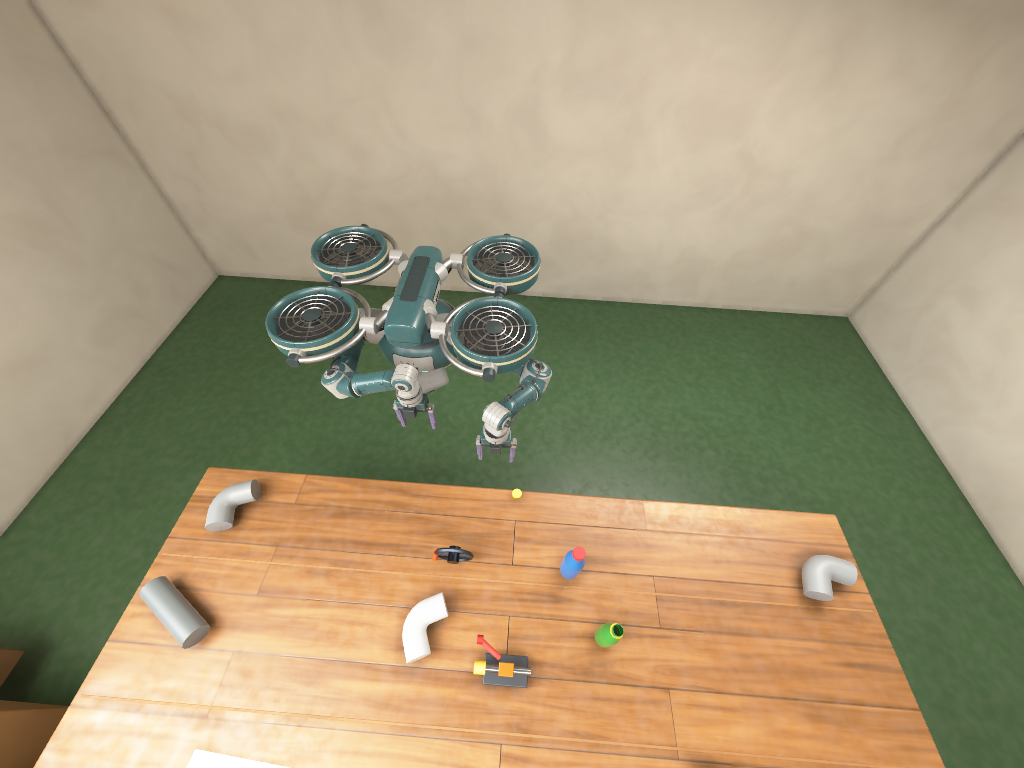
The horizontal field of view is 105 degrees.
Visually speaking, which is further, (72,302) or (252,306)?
(252,306)

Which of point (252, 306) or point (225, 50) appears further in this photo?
point (252, 306)

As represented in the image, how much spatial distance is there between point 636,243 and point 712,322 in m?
0.903

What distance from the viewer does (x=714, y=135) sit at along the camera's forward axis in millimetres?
2180

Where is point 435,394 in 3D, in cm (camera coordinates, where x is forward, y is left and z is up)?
(255.0, 49.9, -6.8)

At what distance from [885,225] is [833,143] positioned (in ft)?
2.540

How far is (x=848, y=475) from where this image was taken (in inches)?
89.78

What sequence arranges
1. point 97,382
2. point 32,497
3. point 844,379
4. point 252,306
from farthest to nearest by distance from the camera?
point 252,306 > point 844,379 > point 97,382 > point 32,497

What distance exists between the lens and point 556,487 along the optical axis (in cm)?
218.7

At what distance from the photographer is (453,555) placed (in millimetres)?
1170

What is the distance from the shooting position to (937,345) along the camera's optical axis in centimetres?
242.6

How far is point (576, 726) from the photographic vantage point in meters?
1.010

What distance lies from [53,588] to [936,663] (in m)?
4.035

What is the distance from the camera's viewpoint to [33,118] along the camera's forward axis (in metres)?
1.966

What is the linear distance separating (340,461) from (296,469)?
9.39 inches

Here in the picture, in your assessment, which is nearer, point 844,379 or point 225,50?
point 225,50

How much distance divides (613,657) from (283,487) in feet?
3.914

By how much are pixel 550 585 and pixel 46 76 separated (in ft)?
11.248

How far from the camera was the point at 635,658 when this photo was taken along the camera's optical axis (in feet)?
3.611

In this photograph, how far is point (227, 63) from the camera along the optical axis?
2.070 m

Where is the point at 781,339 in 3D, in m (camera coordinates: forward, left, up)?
(2.944, -2.029, 0.335)

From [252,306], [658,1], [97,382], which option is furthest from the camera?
[252,306]

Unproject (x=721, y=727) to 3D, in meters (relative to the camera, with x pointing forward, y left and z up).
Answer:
(1.016, -0.544, -0.893)
